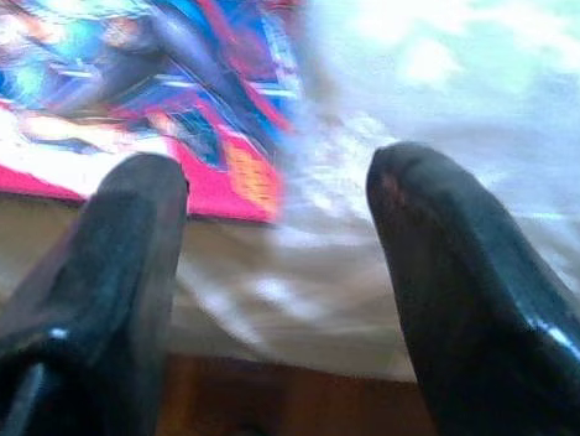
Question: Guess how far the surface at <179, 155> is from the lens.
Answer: ~271mm

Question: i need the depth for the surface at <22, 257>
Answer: ~296mm

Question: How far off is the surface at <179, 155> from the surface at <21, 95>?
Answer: ~97mm

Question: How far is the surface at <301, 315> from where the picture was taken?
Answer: ~305mm

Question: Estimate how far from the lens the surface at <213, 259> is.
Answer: ~290mm

